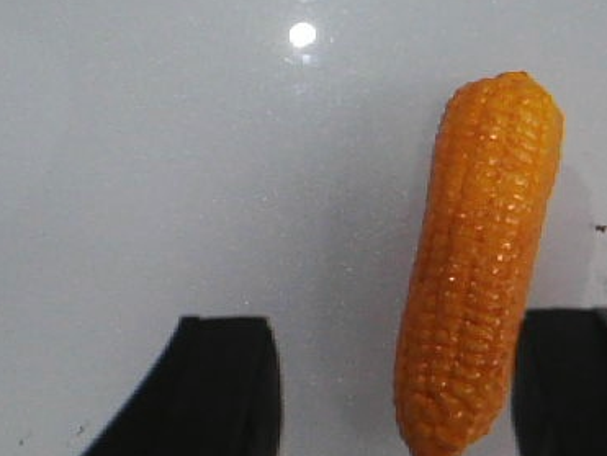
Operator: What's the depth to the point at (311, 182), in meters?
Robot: approximately 0.325 meters
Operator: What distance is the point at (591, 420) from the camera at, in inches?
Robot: approximately 3.5 inches
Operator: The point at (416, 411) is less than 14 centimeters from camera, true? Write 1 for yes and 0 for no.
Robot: 0
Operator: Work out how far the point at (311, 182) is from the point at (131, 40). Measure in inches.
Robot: approximately 4.3 inches
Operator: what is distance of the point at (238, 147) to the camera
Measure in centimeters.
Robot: approximately 33.6 centimeters
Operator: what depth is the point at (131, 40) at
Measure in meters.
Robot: approximately 0.361 meters
